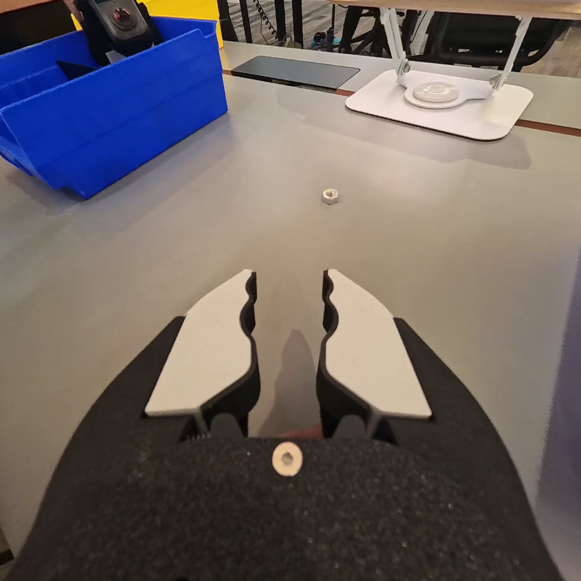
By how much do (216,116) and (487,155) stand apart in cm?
38.8

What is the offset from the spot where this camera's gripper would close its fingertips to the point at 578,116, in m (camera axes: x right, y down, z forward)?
(0.368, -0.212, 0.168)

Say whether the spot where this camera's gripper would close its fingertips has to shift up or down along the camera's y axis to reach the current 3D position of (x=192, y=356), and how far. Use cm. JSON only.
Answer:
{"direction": "down", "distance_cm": 3.0}

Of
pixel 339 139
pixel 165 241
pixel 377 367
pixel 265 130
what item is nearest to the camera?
pixel 377 367

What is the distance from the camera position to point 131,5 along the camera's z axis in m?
0.282

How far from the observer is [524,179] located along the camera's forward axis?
258mm

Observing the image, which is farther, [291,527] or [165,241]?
[165,241]

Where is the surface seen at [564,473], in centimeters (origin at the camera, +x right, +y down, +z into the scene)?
(14.8, 9.9, 13.2)

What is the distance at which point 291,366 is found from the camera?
17.6 cm

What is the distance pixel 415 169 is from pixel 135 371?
1.082 ft

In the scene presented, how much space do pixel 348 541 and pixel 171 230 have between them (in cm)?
28.4

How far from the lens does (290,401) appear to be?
0.163m

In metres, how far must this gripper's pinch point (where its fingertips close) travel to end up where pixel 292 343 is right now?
0.065

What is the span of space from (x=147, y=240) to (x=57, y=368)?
0.137 m

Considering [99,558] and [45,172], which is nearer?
[99,558]

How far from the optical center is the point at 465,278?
20.1 cm

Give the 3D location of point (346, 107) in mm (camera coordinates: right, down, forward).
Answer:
(88, -286, 382)

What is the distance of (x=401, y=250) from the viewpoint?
223 millimetres

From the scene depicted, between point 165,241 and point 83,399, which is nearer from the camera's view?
point 83,399

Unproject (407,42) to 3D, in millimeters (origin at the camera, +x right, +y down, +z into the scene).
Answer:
(902, -1916, 1881)

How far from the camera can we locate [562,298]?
18.4cm

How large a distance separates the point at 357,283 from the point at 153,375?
0.565 ft

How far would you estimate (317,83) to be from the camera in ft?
1.445

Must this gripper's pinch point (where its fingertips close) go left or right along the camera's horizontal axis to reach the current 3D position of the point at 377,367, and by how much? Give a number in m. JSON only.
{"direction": "right", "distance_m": 0.027}

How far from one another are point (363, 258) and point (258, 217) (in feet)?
0.394

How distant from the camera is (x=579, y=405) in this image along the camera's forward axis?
5.81 inches

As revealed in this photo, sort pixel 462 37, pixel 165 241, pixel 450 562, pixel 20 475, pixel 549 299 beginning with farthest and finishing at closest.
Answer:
pixel 462 37 → pixel 165 241 → pixel 549 299 → pixel 20 475 → pixel 450 562
